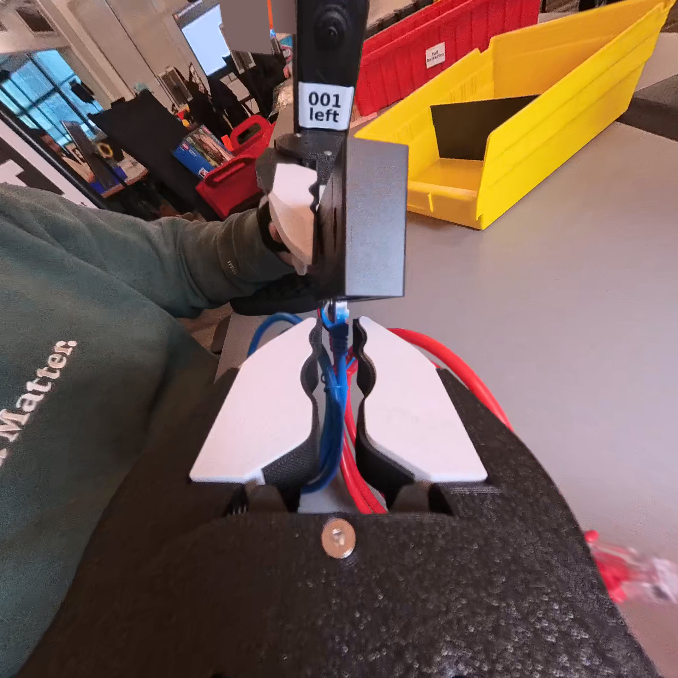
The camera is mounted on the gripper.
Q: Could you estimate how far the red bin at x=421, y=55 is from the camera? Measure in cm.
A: 61.1 cm.
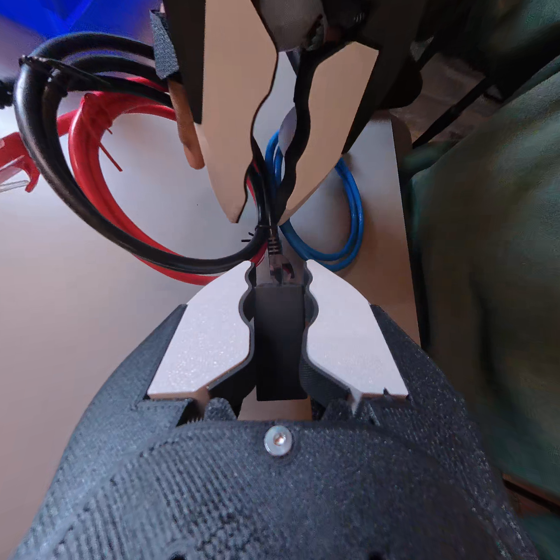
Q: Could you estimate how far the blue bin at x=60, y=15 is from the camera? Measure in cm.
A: 16.9 cm.
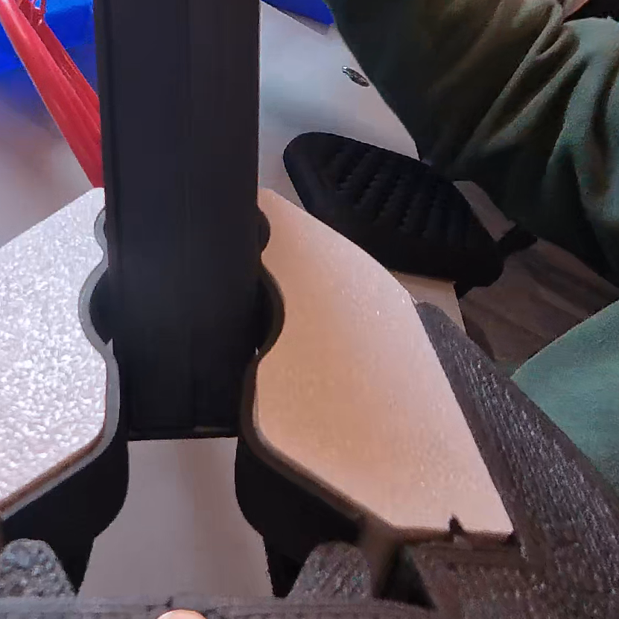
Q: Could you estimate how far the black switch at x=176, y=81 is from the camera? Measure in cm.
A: 8.1 cm.
